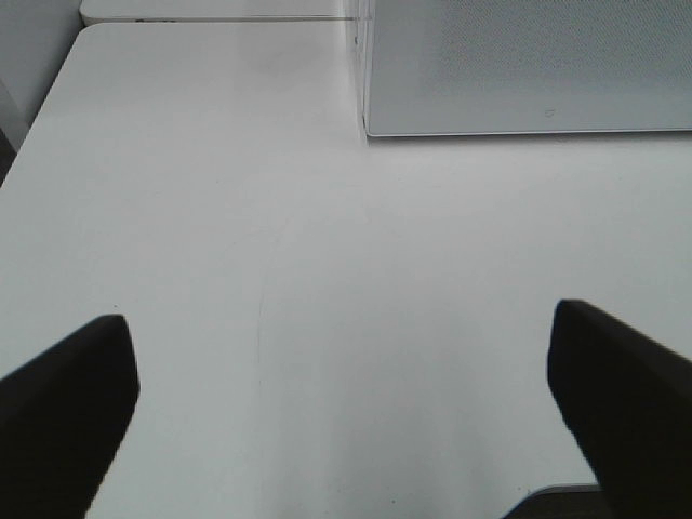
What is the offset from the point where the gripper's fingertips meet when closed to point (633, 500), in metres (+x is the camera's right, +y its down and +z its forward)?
(0.051, 0.015, -0.026)

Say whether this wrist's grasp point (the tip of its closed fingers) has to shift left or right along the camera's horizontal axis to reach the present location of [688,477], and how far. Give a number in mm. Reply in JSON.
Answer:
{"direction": "right", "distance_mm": 52}

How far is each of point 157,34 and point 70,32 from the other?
0.110 metres

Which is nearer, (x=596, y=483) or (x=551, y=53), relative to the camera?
(x=596, y=483)

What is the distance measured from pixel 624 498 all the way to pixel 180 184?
0.462 meters

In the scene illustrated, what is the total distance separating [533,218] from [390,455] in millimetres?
244

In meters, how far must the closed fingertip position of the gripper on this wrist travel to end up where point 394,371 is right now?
0.267

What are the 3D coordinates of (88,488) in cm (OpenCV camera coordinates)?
(-4.8, 4.7, 10.0)

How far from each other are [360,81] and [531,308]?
10.75 inches

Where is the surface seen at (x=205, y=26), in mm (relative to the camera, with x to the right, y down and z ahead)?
(-177, -268, 688)

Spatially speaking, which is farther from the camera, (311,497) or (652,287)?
(652,287)

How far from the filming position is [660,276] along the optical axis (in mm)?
431

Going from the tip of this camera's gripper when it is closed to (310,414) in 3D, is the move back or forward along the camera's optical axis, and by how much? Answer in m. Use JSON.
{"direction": "forward", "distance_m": 0.236}

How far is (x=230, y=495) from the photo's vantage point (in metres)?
0.324

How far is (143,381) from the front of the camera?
0.372 meters

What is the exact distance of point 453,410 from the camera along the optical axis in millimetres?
360

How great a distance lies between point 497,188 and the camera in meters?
0.496

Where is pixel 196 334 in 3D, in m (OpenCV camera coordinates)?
(-0.109, 0.073, 0.396)

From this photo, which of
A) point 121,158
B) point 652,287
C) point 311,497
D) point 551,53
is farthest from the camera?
point 121,158

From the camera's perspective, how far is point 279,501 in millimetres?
322

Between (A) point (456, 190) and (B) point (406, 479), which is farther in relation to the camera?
(A) point (456, 190)

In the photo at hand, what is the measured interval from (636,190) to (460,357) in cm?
24.9

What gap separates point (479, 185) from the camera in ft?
1.638

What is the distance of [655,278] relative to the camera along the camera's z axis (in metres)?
0.430

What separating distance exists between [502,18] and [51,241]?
420 millimetres

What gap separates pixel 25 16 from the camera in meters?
0.577

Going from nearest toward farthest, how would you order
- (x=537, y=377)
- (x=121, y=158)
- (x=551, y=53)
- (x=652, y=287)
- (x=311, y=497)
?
1. (x=311, y=497)
2. (x=537, y=377)
3. (x=652, y=287)
4. (x=551, y=53)
5. (x=121, y=158)
